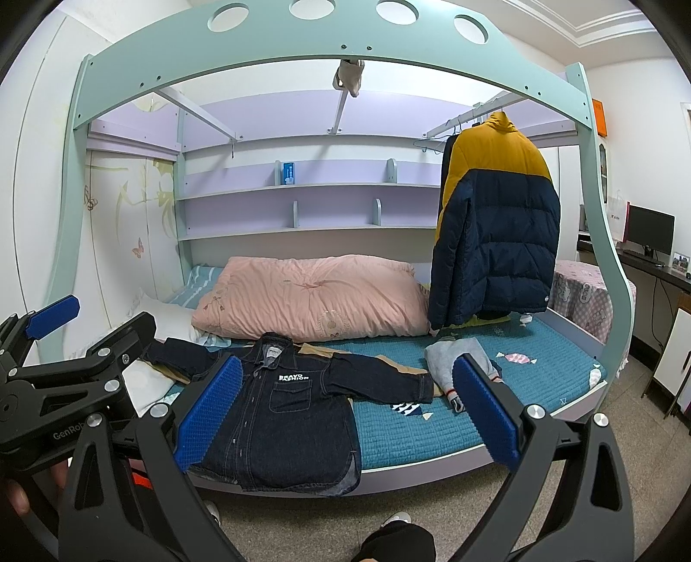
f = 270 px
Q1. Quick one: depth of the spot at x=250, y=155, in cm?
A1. 135.1 cm

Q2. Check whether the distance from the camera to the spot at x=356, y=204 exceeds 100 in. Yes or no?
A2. no

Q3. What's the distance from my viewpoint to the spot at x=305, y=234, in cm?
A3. 147.8 cm

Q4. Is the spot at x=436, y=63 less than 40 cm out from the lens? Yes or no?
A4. no

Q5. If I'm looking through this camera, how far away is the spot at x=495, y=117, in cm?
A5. 70.1 cm

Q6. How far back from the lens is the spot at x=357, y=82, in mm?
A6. 587 mm

